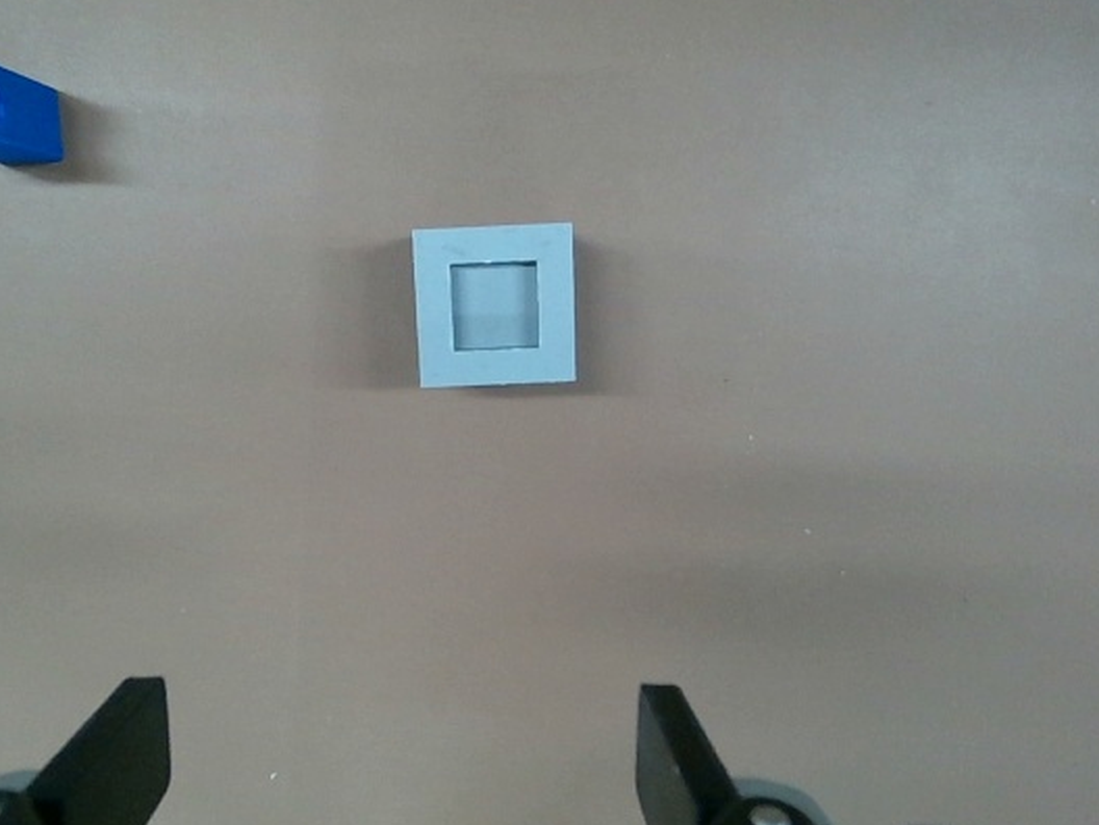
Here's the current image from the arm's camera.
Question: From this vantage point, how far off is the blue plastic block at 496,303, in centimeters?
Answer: The blue plastic block at 496,303 has a depth from the camera of 46.0cm.

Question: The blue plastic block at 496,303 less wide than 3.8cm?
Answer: No

